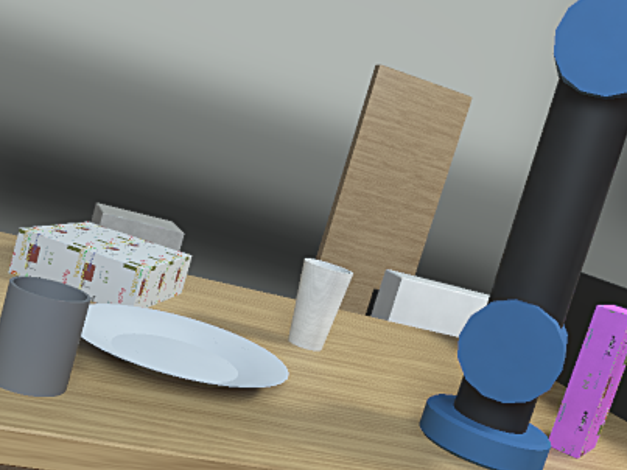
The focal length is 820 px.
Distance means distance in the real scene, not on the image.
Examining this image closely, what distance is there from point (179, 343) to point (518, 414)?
1.226 ft

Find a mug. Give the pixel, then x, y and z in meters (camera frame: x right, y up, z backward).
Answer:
[38, 336], at (-0.218, -0.081, -0.636)

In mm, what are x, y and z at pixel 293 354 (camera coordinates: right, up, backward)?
(-26, -153, -1048)

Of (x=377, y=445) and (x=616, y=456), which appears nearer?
(x=377, y=445)

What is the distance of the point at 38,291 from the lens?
691 millimetres

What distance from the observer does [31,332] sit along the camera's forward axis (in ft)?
2.084

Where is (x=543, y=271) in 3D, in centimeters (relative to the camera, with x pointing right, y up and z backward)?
(22.9, -3.7, -83.0)

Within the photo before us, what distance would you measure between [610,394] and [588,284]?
16.98 inches

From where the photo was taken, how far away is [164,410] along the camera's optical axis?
705mm

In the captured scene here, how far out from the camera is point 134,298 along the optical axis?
38.96 inches

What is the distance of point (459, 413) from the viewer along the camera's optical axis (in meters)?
0.865

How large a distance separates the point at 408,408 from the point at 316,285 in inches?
8.38

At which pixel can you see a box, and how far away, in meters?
(595, 380), 0.962 meters

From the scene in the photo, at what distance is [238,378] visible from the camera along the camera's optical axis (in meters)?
0.847

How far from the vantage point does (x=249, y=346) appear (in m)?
0.944

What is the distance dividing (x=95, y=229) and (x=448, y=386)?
545 mm

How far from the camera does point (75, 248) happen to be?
99.6 centimetres
